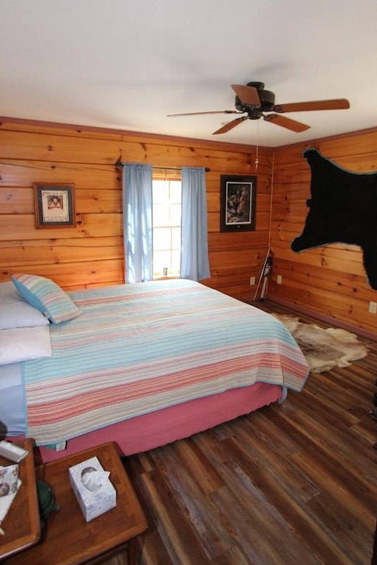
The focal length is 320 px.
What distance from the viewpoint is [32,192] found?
3.36m

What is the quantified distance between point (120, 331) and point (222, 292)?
2857 mm

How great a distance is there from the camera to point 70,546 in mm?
1230

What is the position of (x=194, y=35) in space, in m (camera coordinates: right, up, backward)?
(0.03, 1.23, -1.50)

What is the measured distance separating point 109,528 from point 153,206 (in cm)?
340

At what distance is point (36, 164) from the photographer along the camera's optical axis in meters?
3.32

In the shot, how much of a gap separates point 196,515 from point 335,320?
3.17m

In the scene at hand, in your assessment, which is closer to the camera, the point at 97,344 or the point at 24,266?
the point at 97,344

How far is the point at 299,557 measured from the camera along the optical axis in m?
1.58

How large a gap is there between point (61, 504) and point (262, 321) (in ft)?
5.44

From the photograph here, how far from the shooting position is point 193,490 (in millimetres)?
1935

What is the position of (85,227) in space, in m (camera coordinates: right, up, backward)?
(-1.20, 0.66, -3.71)

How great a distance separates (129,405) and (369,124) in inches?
141

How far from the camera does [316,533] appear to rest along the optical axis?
1691 mm

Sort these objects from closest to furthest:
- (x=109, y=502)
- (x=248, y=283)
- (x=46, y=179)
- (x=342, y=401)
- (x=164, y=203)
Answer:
(x=109, y=502) < (x=342, y=401) < (x=46, y=179) < (x=164, y=203) < (x=248, y=283)

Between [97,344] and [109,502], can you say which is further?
[97,344]

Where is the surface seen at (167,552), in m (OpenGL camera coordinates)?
(-0.10, -1.28, -1.62)

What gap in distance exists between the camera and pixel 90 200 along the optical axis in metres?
3.67

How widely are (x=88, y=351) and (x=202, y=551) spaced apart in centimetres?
116

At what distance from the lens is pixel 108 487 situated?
1.38 meters

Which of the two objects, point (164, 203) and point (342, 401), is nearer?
point (342, 401)

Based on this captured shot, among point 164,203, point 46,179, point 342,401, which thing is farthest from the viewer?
point 164,203

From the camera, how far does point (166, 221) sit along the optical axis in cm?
426
